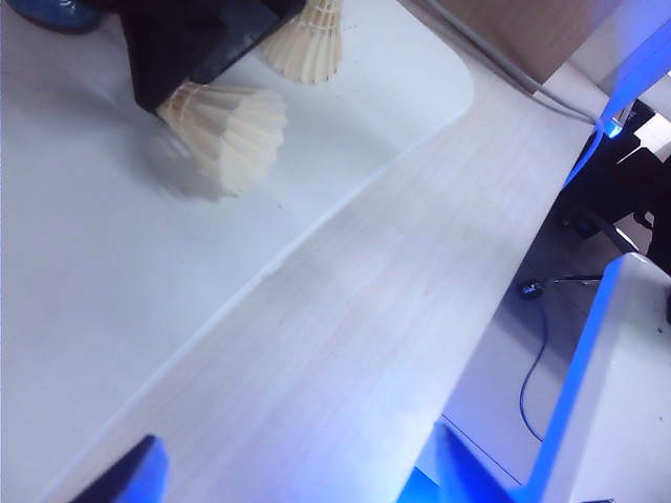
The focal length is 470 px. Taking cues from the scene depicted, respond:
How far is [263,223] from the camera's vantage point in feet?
0.940

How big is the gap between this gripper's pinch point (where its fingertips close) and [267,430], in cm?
21.4

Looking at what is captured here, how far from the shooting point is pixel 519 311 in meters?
1.368

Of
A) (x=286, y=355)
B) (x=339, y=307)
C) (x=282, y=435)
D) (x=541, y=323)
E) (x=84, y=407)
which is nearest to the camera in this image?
(x=84, y=407)

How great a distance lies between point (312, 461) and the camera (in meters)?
0.295

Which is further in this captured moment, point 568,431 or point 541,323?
point 541,323

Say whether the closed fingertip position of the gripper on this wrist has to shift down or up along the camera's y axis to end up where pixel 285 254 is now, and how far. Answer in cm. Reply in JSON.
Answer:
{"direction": "up", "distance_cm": 3.7}

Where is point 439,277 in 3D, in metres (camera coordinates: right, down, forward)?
(0.080, 0.020, 0.397)

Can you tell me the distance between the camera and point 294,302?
0.336 m

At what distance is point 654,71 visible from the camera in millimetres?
584

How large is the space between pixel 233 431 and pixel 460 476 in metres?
0.227

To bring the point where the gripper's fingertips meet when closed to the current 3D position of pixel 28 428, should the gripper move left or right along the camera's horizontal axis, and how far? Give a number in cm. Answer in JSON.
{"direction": "left", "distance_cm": 12.3}

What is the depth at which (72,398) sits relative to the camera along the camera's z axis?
0.691 feet

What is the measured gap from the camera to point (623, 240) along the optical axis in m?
1.564

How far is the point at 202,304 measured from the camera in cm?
25.1

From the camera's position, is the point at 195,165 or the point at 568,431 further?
the point at 568,431

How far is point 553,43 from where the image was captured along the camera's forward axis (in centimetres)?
52.4

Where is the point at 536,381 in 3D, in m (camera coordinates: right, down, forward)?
(0.515, 0.347, 1.284)

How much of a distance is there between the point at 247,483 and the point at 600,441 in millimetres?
275

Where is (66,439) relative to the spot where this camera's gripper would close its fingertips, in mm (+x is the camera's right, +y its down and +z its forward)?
(-109, 42, 108)

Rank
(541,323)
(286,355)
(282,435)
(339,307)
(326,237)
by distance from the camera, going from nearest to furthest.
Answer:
(282,435) < (286,355) < (339,307) < (326,237) < (541,323)

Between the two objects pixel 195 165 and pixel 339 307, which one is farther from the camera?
pixel 339 307

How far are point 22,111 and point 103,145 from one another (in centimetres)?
4.4

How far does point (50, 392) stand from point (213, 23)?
178 millimetres

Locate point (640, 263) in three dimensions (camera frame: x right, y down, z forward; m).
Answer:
(0.313, 0.011, 0.506)

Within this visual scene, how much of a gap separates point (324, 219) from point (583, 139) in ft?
1.358

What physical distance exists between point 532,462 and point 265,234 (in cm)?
114.8
